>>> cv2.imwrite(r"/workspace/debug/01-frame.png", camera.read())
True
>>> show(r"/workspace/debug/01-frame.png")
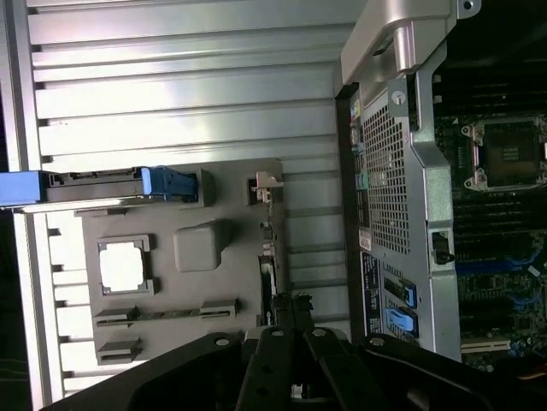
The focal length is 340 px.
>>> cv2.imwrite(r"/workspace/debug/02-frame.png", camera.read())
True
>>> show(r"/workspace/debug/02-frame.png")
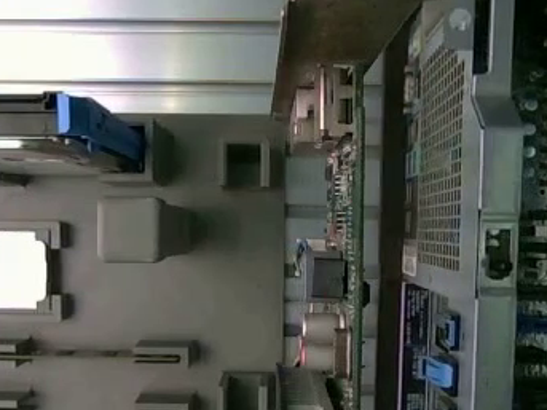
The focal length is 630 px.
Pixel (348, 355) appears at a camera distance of 5.6 in.
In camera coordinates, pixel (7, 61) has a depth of 17.0 in.
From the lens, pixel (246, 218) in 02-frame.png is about 16.5 in away.
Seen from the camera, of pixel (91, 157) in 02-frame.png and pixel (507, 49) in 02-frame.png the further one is pixel (91, 157) in 02-frame.png.
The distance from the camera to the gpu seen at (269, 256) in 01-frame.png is 11.8 in.
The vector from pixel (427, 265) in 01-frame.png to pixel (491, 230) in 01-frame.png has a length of 7.9 in.
